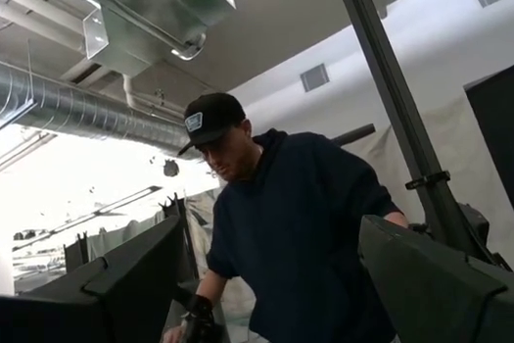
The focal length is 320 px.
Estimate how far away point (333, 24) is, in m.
2.79
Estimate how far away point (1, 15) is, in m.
2.18
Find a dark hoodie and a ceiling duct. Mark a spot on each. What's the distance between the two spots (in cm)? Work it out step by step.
Dark hoodie: pixel (290, 213), depth ~ 72.8 cm
Ceiling duct: pixel (135, 26), depth ~ 196.0 cm
Gap in the image plane ~ 129.6 cm
Depth gap = 196.0 - 72.8 = 123.2 cm
Straight-line distance = sqrt(gap in the image plane**2 + depth gap**2) = sqrt(129.6**2 + 123.2**2) = 178.8 cm
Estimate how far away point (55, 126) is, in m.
2.97
